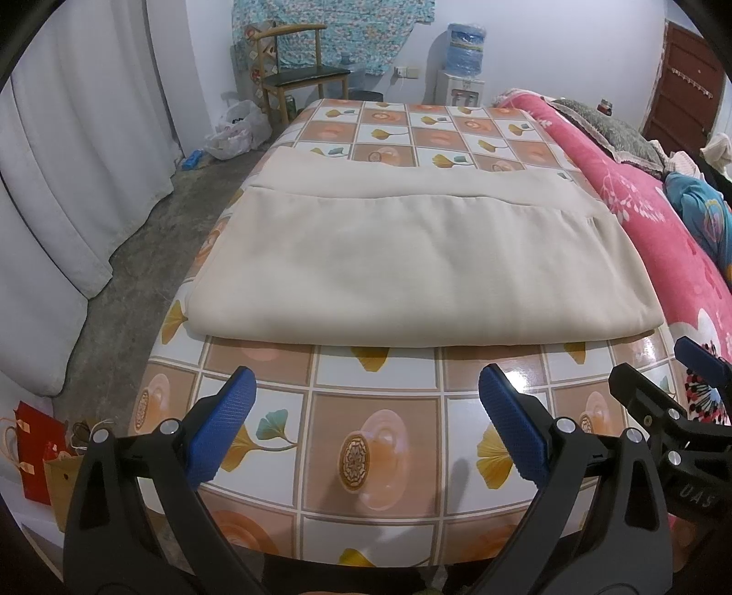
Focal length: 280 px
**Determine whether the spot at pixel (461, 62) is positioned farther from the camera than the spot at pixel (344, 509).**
yes

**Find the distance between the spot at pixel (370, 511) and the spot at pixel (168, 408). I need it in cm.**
18.1

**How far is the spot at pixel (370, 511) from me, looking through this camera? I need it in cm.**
14.9

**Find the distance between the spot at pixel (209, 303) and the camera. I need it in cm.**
21.3

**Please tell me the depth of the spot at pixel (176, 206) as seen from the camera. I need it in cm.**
112.6

